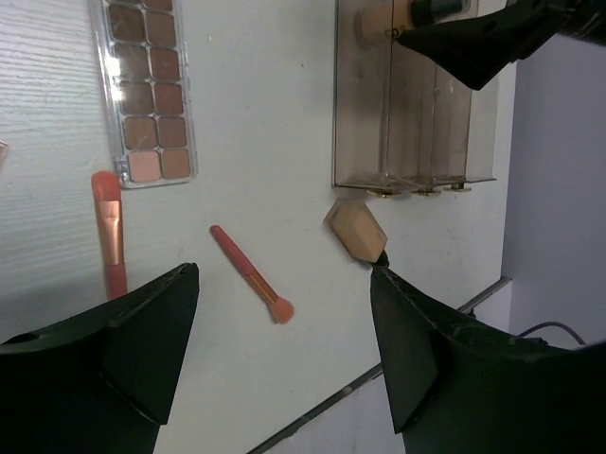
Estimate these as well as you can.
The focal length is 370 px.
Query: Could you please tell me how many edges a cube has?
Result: Twelve edges
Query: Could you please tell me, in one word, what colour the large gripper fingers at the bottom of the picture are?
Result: Black
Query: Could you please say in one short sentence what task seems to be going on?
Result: The robot seems to be tidying or sorting makeup items on a table.
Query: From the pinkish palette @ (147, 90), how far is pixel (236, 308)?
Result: About 17.6 cm.
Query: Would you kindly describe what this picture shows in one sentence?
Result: A pale tabletop seen from above holds an eyeshadow palette, two small reddish brushes, a beige faceted item and a clear container, with black gripper parts at the edges.
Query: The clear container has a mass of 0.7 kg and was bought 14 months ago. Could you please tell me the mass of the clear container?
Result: 0.7 kg
